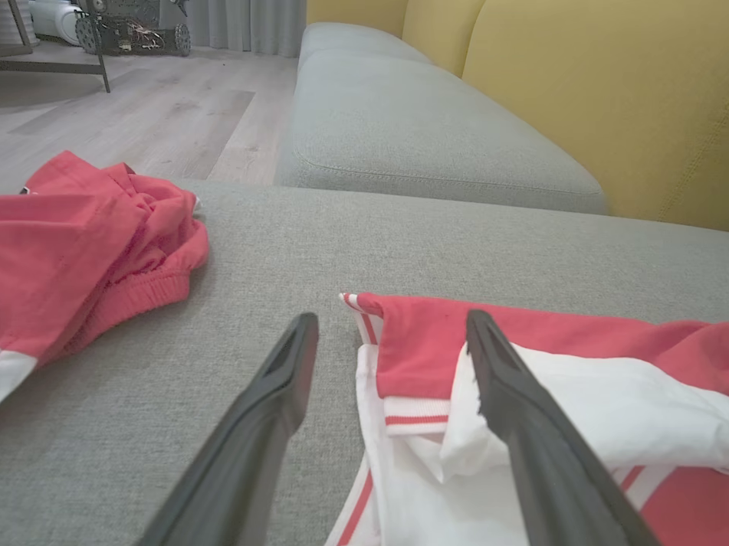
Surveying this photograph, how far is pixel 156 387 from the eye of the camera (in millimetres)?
179

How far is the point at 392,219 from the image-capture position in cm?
34.0

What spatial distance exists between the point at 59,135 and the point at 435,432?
5.677ft

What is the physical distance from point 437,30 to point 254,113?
942mm

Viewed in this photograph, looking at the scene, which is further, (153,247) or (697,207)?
(697,207)

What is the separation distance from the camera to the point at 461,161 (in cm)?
58.2

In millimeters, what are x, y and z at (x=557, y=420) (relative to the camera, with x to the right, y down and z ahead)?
(35, 27, 65)

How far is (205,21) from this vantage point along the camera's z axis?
313.7cm

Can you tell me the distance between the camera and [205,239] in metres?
0.253

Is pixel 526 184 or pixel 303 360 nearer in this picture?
pixel 303 360

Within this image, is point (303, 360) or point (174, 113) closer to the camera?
point (303, 360)

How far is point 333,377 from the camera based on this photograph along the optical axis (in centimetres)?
19.0

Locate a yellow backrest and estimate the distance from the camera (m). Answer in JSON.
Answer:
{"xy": [665, 99], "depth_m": 0.572}

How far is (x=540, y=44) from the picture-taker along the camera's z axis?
0.933 m

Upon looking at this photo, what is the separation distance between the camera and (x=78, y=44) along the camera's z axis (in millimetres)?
2580

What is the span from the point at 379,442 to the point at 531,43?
1154mm

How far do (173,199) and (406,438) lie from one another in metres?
0.200

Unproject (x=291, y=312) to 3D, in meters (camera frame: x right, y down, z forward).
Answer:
(-0.043, 0.023, 0.225)
